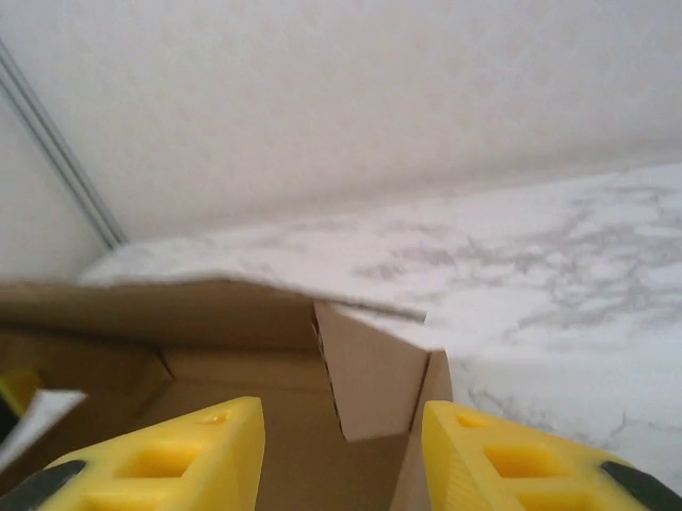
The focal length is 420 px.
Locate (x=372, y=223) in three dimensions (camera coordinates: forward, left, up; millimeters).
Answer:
(577, -43, 49)

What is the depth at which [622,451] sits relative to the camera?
0.236 meters

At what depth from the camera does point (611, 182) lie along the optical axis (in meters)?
0.478

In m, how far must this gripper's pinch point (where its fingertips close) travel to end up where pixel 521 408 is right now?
0.228

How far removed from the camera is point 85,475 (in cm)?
6.0

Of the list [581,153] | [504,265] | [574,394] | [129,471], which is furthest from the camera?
[581,153]

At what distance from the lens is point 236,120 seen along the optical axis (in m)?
0.646

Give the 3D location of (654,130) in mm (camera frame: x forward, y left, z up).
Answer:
(497, -376, 154)

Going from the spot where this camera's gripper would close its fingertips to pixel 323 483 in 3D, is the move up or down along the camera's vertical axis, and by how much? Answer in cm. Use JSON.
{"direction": "down", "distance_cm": 10.9}

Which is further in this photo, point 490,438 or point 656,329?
point 656,329

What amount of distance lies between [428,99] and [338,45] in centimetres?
13.7

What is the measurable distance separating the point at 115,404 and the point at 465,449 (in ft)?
1.192

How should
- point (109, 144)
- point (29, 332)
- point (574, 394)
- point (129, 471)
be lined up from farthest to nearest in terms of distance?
point (109, 144)
point (29, 332)
point (574, 394)
point (129, 471)

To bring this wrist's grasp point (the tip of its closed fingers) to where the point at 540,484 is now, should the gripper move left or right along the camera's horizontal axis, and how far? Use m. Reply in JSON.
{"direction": "right", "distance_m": 0.028}

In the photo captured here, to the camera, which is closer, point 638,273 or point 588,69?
point 638,273

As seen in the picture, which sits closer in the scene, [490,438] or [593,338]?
[490,438]

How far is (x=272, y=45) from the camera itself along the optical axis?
0.561 m

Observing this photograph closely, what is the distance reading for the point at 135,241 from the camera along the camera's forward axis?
832mm

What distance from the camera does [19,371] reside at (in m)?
0.286

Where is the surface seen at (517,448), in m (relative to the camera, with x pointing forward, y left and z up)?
(0.070, -0.030, -0.032)

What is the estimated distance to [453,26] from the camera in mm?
491

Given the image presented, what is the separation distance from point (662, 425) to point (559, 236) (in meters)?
0.219

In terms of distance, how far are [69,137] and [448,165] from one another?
2.234 ft

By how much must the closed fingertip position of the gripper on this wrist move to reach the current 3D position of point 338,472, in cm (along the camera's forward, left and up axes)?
(17.9, 0.2, -10.3)

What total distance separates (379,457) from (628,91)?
1.618 feet

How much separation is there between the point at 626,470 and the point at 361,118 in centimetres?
57.4

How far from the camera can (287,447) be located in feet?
0.983
